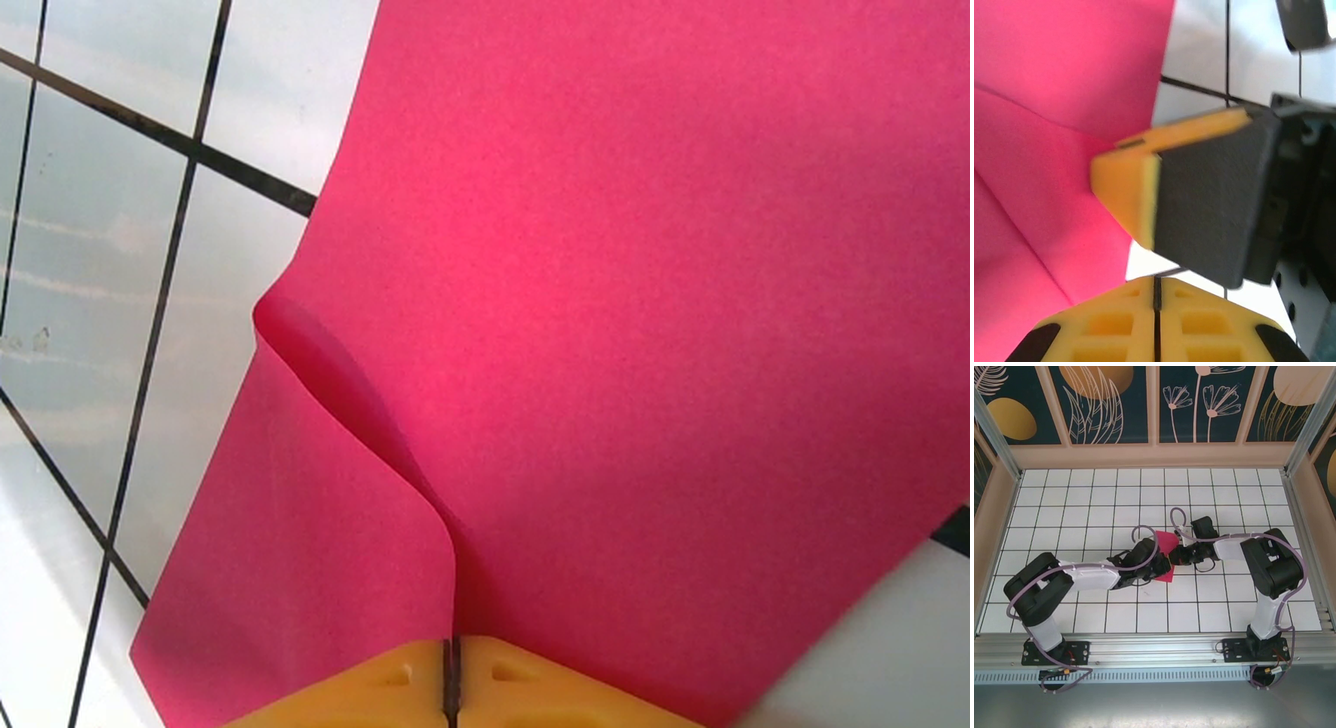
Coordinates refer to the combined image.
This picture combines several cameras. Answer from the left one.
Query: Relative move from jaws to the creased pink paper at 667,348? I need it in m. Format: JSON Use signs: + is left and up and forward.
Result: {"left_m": -0.023, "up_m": 0.046, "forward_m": 0.003}
